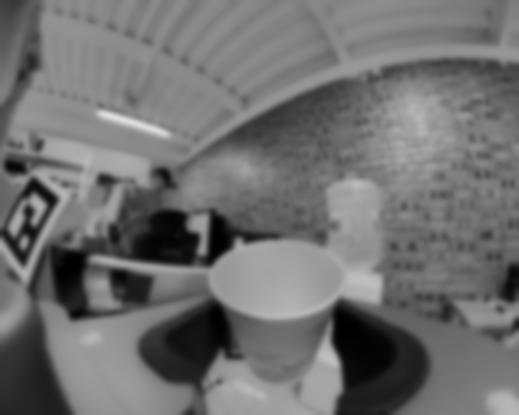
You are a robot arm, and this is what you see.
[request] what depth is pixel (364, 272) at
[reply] Approximately 553 mm.
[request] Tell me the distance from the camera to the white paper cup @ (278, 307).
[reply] Maybe 93 mm.
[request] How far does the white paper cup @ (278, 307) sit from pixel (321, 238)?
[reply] Around 1044 mm.
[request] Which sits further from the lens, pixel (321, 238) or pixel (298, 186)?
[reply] Pixel (298, 186) sits farther back.
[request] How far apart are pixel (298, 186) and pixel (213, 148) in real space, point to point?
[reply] It's about 1744 mm.
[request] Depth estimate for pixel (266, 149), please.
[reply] Maybe 1577 mm.
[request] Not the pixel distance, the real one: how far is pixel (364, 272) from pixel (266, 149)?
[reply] Just about 1391 mm.
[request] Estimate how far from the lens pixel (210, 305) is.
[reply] 71 mm, roughly.
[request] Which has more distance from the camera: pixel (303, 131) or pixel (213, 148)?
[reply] Pixel (213, 148) is more distant.
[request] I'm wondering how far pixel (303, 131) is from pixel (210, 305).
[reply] Around 1486 mm.
